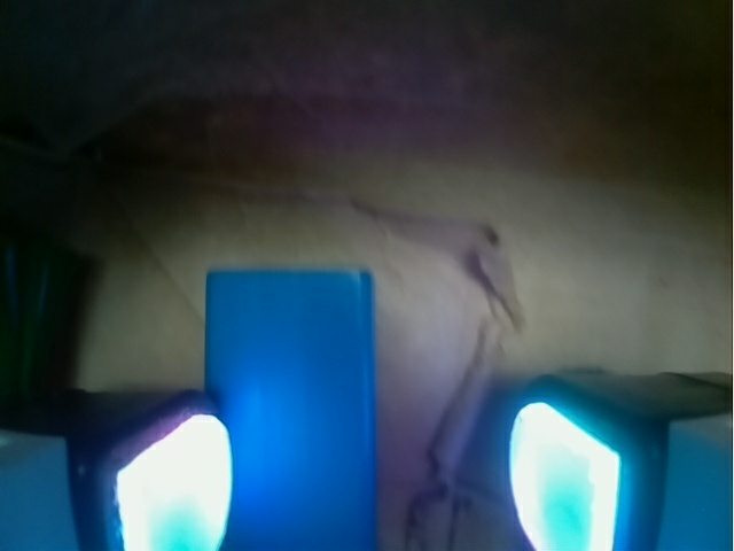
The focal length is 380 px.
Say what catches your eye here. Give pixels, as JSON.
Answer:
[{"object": "blue block", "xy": [290, 402]}]

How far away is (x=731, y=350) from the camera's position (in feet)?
0.270
